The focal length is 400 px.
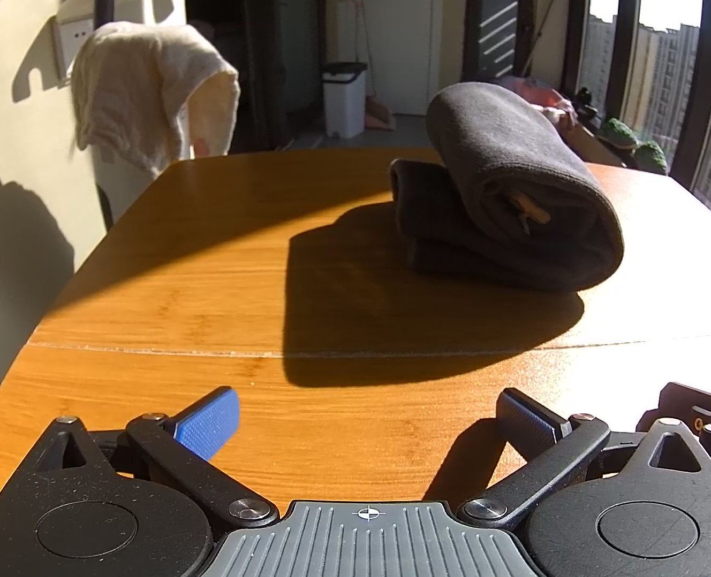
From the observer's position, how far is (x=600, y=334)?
183mm

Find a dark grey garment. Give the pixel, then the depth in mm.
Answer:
(514, 189), 181 mm

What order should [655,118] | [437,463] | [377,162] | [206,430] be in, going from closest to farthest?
[206,430] < [437,463] < [377,162] < [655,118]

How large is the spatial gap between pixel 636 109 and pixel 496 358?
6.140ft

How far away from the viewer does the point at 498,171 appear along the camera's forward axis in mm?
165

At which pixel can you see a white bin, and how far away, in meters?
[345, 99], 1.824 meters

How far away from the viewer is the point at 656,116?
1.198m

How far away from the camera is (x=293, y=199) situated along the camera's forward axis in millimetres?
299

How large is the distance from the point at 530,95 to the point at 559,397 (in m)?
2.169

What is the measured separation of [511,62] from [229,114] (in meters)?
2.259

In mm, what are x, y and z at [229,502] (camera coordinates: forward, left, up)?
(63, 23, -39)

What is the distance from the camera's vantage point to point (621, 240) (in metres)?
0.175

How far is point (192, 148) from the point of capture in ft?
1.596

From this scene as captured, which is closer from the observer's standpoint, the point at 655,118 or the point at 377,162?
the point at 377,162

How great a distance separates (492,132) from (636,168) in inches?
59.73

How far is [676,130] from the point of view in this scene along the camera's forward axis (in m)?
1.069

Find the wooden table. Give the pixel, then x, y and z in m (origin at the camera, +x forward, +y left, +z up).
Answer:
(216, 275), at (0.227, 0.082, 0.008)

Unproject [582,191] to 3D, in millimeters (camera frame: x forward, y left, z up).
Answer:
(162, -106, 46)

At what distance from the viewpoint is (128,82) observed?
1.104 ft

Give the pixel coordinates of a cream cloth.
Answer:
[146, 87]

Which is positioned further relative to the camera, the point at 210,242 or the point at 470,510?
the point at 210,242
